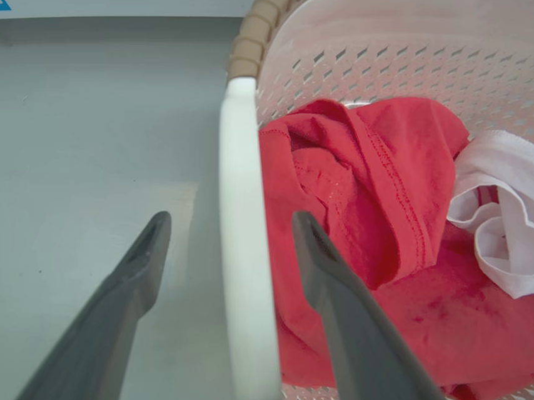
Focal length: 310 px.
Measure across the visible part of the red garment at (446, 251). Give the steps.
Real size: about 18.7 cm
Endpoints: (433, 101), (460, 399)
Size in the image = sqrt((460 - 433)^2 + (399 - 101)^2) = 299 px
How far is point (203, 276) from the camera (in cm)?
23.2
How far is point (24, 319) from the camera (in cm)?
20.9
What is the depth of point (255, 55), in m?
0.09
